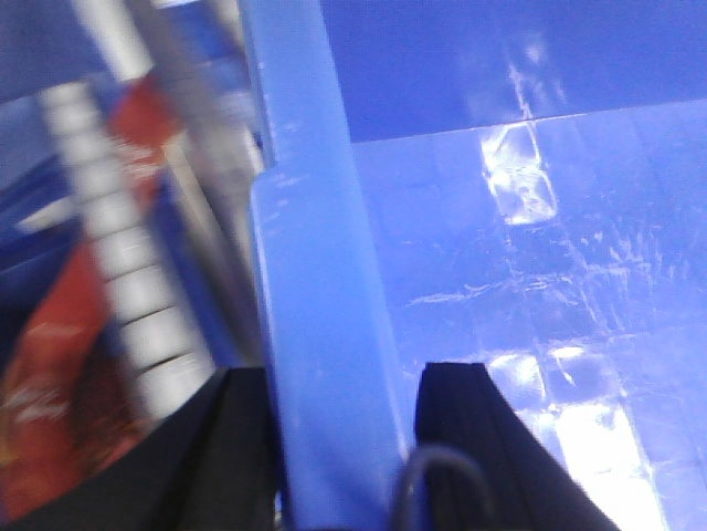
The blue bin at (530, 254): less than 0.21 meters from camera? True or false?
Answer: False
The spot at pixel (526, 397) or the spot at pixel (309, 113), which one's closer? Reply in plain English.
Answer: The spot at pixel (309, 113), it seems.
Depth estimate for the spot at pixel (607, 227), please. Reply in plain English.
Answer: It's 0.300 meters away.
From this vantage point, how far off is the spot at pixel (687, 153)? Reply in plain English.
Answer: Estimated at 0.317 meters.
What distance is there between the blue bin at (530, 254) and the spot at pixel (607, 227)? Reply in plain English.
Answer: It's about 0.047 meters.
